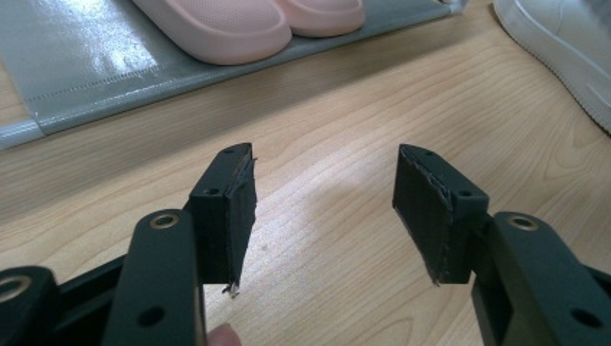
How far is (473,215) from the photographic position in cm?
7.8

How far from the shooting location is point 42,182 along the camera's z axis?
162 mm

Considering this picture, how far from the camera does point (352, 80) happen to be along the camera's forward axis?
0.27 meters

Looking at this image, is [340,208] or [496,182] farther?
[496,182]

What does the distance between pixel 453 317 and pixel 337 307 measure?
0.07 metres

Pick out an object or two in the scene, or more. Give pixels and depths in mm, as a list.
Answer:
- slippers (252, 22): 226 mm

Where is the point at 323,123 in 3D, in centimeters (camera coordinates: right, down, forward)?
(1.3, -3.7, 23.2)

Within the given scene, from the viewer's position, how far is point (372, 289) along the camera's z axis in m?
0.17

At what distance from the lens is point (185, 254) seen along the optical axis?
6.4 cm

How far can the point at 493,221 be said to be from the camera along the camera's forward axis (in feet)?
0.24

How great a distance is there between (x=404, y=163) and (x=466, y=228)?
33mm

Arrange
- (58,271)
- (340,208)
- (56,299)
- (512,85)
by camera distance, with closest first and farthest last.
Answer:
(56,299) < (58,271) < (340,208) < (512,85)

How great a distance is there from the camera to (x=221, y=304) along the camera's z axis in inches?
5.85

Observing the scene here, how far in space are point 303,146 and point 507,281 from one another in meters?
0.16

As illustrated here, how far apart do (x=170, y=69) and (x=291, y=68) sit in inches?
3.67

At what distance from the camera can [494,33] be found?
0.39 m

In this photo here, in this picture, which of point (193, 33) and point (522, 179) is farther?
point (522, 179)

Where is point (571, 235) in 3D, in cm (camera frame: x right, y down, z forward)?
(19.2, 4.5, 22.4)
